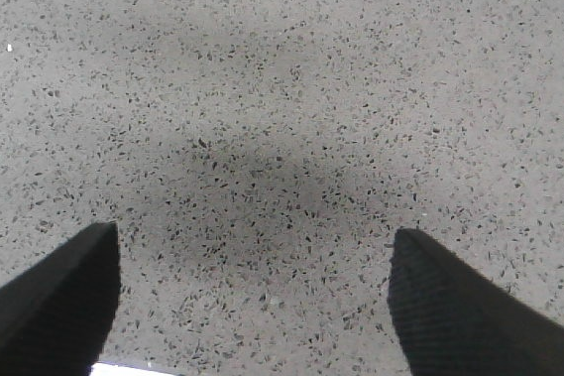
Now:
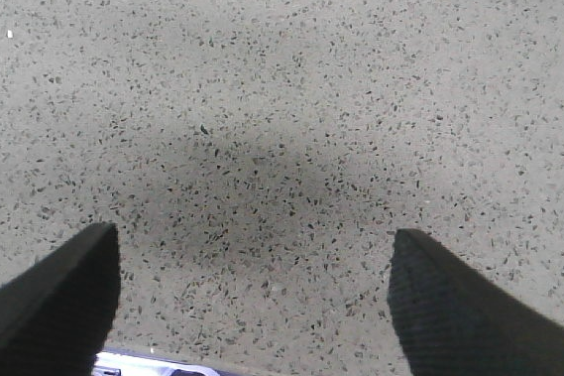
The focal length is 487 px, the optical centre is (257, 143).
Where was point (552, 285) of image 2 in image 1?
[549, 297]
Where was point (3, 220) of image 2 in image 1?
[1, 234]
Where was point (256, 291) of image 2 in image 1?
[253, 304]
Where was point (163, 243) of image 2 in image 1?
[160, 256]
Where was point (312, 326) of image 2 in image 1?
[310, 340]
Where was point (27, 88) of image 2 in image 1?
[26, 102]
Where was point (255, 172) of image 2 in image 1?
[252, 185]
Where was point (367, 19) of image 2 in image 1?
[363, 33]
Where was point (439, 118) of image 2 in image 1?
[436, 131]
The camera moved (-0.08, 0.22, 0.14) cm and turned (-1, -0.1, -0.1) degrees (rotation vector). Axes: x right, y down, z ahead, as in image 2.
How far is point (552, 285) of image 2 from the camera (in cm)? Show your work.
Match in image 1: (549, 297)
Lens distortion: small
With the camera's turn undone = (549, 297) rotated by (1, 0.1, 0.1) degrees = (548, 288)
Disparity in x = 548 - 552 = -4 px, too small to triangulate
Depth ≈ 22.0 cm
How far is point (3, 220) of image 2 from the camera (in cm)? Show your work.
Match in image 1: (1, 234)
Lens distortion: small
With the camera's turn undone = (1, 234) rotated by (1, 0.1, 0.1) degrees = (3, 225)
Disparity in y = 225 - 220 = 5 px, too small to triangulate
Depth ≈ 23.4 cm
